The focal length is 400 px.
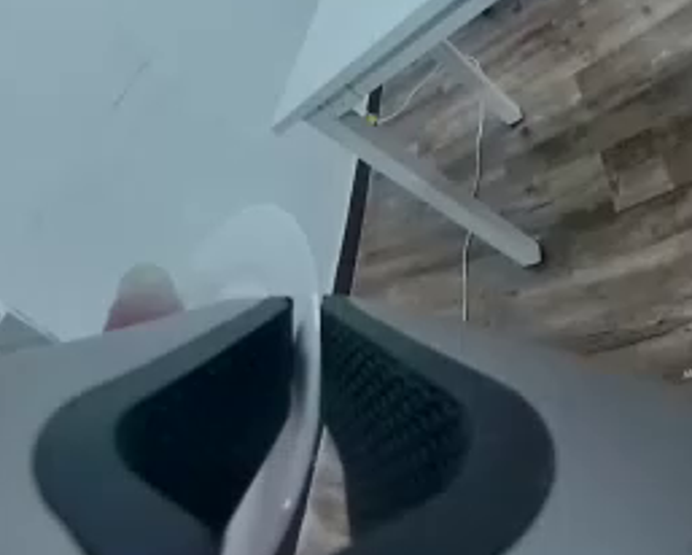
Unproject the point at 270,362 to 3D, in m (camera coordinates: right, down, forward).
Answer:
(-0.019, 0.022, 0.111)

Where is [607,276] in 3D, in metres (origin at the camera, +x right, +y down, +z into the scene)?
(0.590, 0.034, 0.892)

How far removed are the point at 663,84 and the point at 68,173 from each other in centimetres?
167.0

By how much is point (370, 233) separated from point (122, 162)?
3.124ft

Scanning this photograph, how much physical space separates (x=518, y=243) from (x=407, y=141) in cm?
86.9

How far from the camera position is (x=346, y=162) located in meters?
1.689

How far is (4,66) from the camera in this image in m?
0.886

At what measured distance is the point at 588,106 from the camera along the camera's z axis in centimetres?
101.4

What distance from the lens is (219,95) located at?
135.5 centimetres

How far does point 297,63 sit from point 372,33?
301mm

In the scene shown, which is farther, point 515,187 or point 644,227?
point 515,187

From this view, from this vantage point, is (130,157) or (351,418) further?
(130,157)

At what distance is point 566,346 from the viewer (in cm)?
93.6

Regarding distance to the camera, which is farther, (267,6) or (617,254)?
(267,6)

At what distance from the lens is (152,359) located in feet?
0.258

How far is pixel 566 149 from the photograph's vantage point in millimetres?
1048

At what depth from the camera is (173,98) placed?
1240 millimetres

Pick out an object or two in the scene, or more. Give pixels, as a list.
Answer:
- plate [259,249]
